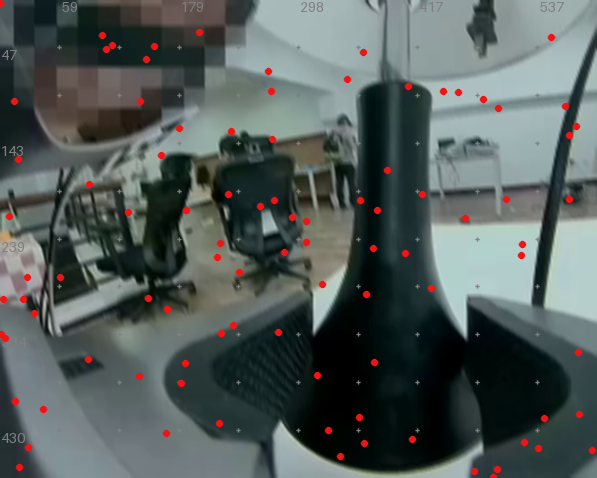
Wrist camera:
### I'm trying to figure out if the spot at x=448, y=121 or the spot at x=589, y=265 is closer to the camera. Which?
Between the spot at x=448, y=121 and the spot at x=589, y=265, the one that comes first in depth is the spot at x=589, y=265.

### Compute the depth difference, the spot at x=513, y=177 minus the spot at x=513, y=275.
The distance from the camera to the spot at x=513, y=177 exceeds that to the spot at x=513, y=275 by 2.77 m.

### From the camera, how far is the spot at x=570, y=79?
The scene depth at the spot at x=570, y=79 is 1.85 m.

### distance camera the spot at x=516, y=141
In this image, the depth of the spot at x=516, y=141 is roughly 2.81 m.

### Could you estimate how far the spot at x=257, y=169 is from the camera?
Seen from the camera, the spot at x=257, y=169 lies at a depth of 1.67 m.

